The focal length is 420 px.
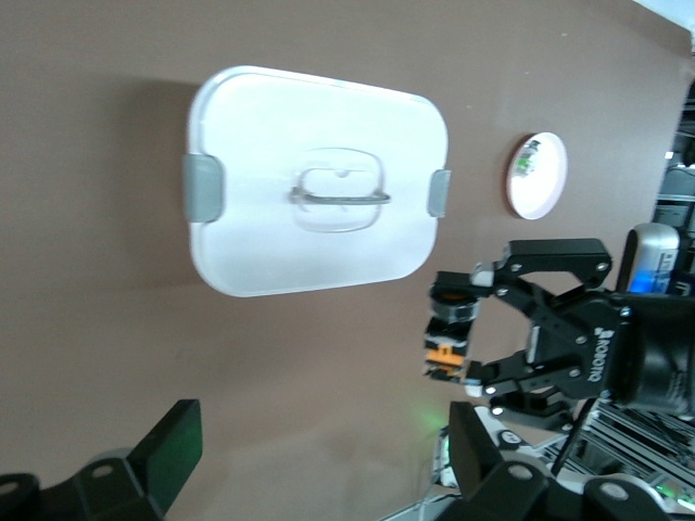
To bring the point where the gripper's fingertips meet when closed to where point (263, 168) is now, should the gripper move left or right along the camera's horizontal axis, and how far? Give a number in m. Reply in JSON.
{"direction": "left", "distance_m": 0.080}

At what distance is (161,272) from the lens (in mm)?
553

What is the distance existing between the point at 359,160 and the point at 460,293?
259 mm

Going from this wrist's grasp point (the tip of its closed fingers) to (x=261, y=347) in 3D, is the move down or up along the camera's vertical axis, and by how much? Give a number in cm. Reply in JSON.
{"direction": "down", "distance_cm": 6.8}

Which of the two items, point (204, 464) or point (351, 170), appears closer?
point (351, 170)

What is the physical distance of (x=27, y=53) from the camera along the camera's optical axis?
1.398 ft

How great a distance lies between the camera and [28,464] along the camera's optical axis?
1.735ft

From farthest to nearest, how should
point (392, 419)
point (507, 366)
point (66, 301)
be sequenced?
point (392, 419) → point (66, 301) → point (507, 366)

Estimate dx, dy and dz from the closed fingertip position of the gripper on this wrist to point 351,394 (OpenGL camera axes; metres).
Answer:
(0.011, -0.182, -0.629)

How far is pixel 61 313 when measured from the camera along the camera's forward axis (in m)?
0.503

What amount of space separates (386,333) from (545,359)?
520 millimetres

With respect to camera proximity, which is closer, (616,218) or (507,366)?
(507,366)

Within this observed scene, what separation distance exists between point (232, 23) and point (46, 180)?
0.287 meters

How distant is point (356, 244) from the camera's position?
523 millimetres

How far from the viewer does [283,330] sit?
677 mm

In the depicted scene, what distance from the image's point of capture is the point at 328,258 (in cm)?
50.8

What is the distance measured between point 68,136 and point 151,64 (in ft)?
0.404

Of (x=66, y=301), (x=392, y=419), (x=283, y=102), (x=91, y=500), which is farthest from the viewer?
(x=392, y=419)

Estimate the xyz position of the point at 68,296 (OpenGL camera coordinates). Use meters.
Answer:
(-0.340, -0.038, -0.503)

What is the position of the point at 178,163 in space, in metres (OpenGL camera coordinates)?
(-0.217, 0.128, -0.528)

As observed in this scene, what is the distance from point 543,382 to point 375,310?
48.8 cm

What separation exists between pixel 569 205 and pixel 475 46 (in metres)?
0.483

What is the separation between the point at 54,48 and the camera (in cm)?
43.6

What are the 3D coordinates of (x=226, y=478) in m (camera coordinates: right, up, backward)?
(-0.207, -0.354, -0.694)

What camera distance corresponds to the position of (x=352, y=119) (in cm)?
47.0

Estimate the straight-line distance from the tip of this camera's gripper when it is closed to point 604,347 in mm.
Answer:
205

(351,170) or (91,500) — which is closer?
(91,500)
